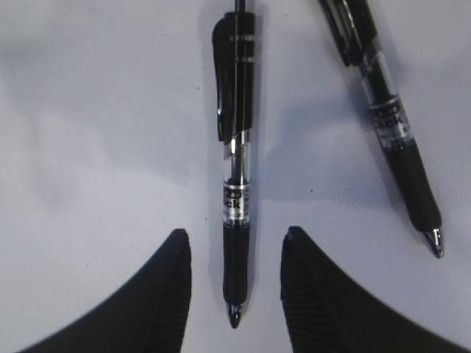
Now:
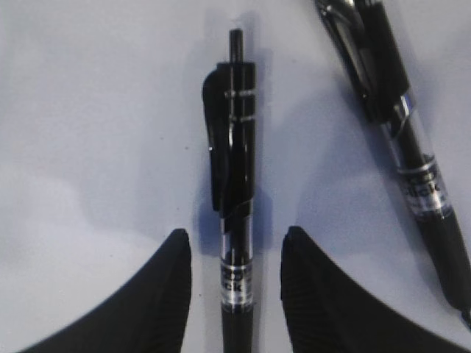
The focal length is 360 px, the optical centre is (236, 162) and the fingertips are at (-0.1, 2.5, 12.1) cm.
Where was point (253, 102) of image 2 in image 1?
[253, 47]
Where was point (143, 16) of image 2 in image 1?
out of view
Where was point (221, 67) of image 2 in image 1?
[228, 15]
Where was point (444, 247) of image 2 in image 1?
[407, 172]
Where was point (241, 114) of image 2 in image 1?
[243, 55]
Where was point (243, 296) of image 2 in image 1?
[242, 213]
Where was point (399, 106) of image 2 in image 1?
[369, 49]
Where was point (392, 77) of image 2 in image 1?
[362, 24]
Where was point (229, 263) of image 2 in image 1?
[230, 183]
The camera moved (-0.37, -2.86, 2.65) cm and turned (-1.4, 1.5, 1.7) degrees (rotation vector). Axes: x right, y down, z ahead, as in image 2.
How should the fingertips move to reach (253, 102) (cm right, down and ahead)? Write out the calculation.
In image 1: (253, 47)
Lens distortion: small
Without the rotation = (253, 47) rotated by (1.4, -1.5, -1.7) degrees = (240, 37)
Shift in y = 37 − 102 = -65 px
Pixels from centre = 37 − 162 = -125 px
Depth = (focal length × move down − pixels from centre × move ahead) / shift = (360 × (-2.86) − (-125) × 2.65) / (-65) = (-1029.6 − (-331.25)) / (-65) = -698.35 / (-65) = 10.7 cm
Right of the camera = (x − centre x) × depth / focal length = (253 − 236) × 10.7 / 360 = 0.5 cm
Down from the camera = (y − centre y) × depth / focal length = (102 − 162) × 10.7 / 360 = -1.8 cm
Offset = (right, down, depth) − fingertips = (0.5, -1.8, 10.7) − (-0.1, 2.5, 12.1) = (0.6, -4.3, -1.4) cm
Between the fingers? no
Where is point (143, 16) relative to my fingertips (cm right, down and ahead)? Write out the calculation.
In image 1: out of view, so can't triangulate
Depth by eye ≈ 10.8 cm
Right of the camera = (x − centre x) × depth / focal length = (143 − 236) × 10.8 / 360 = -2.8 cm
Down from the camera = (y − centre y) × depth / focal length = (16 − 162) × 10.8 / 360 = -4.4 cm
Offset = (right, down, depth) − fingertips = (-2.8, -4.4, 10.8) − (-0.1, 2.5, 12.1) = (-2.7, -6.9, -1.3) cm
Between the fingers? no
